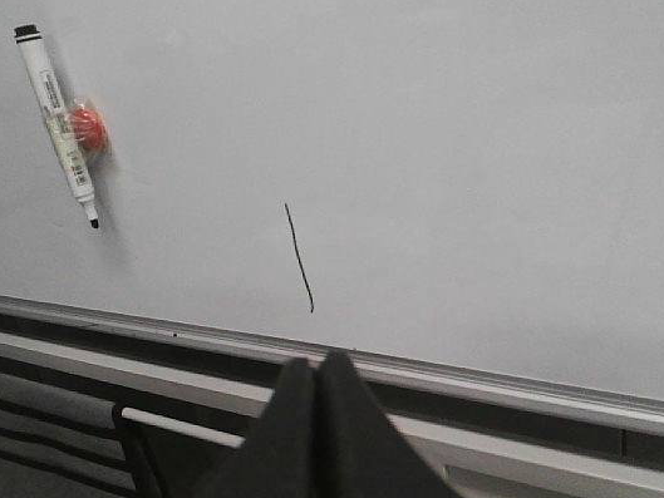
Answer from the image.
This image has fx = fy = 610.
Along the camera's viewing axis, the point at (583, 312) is 30.9 cm out.
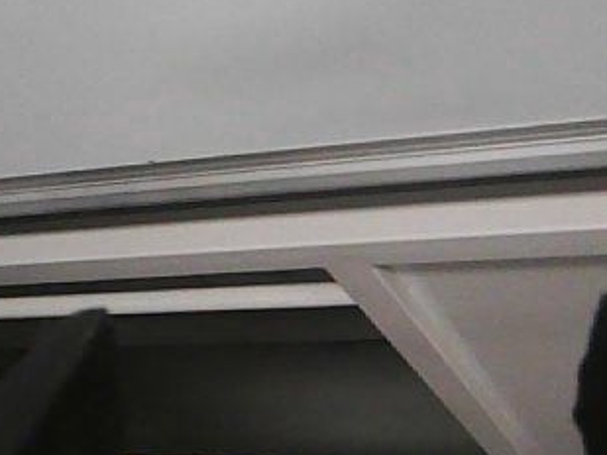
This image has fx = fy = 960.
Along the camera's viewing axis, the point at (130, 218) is 39.4 cm out.
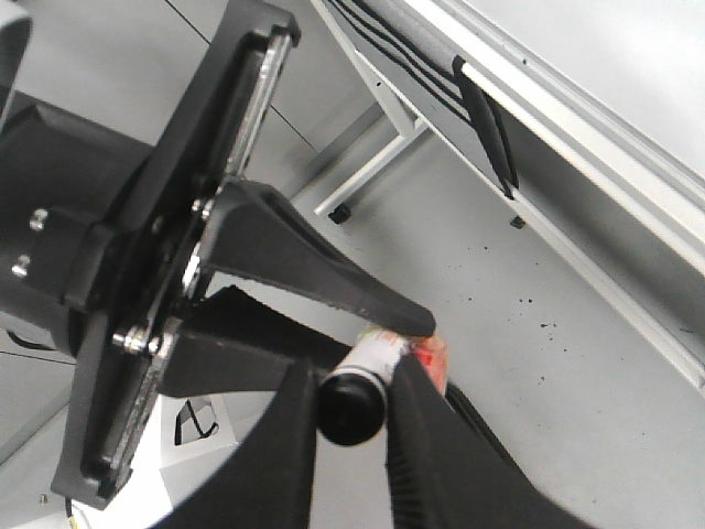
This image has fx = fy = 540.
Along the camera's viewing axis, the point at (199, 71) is 14.9 cm out.
